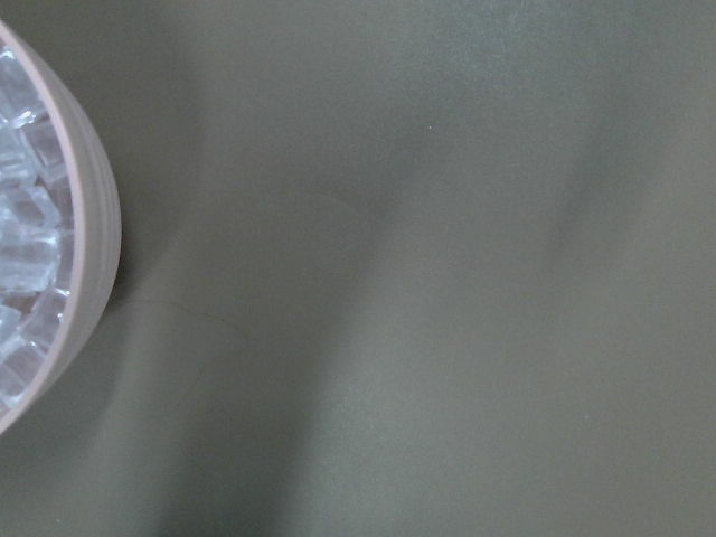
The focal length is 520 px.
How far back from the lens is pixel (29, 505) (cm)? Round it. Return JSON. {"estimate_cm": 29}
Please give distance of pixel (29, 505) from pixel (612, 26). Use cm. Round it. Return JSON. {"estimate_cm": 41}
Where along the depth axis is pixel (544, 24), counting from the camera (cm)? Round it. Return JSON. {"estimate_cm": 26}
